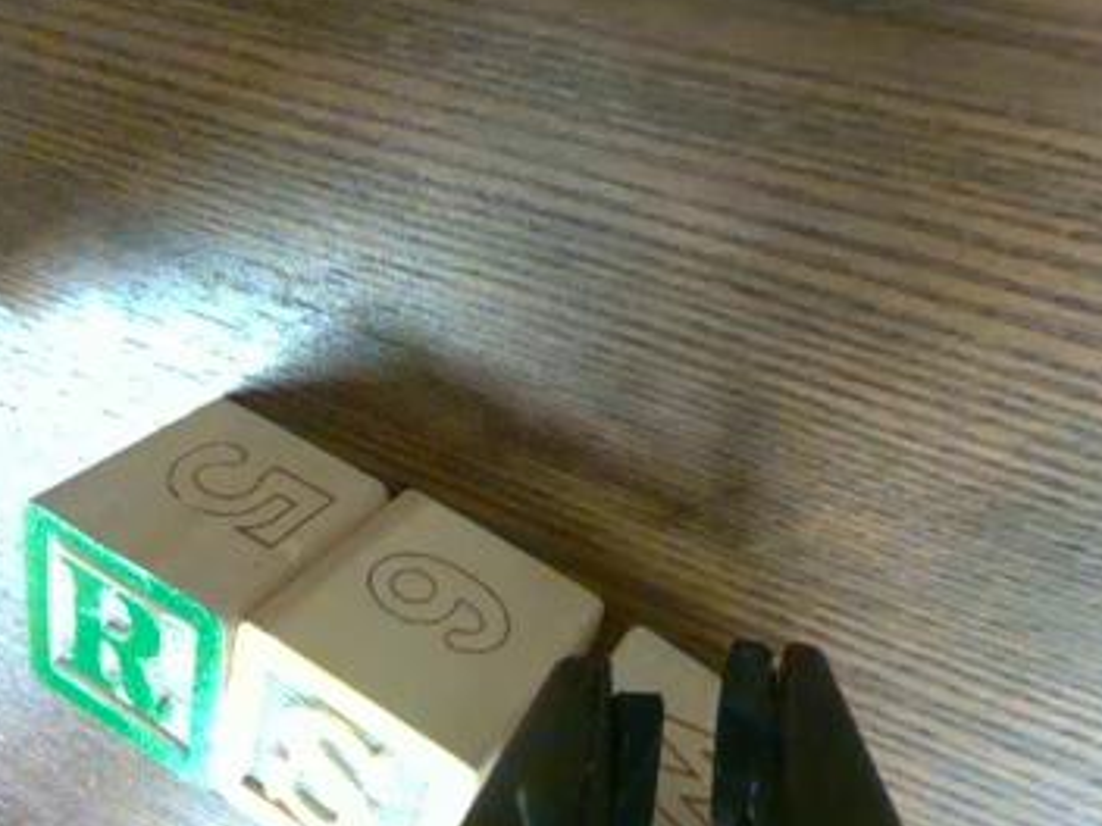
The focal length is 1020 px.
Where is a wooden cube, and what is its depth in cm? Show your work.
Location: (180, 530)
Endpoints: (77, 703), (262, 420)
Span in the image = sqrt((262 - 77)**2 + (703 - 420)**2) = 338 px
Real span ~ 4.1 cm
Depth = focal length * real span / span in the image = 1020 * 4.1 / 338 = 12.4 cm
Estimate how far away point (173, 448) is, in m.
0.13
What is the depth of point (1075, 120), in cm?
8.6
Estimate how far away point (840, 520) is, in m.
0.11
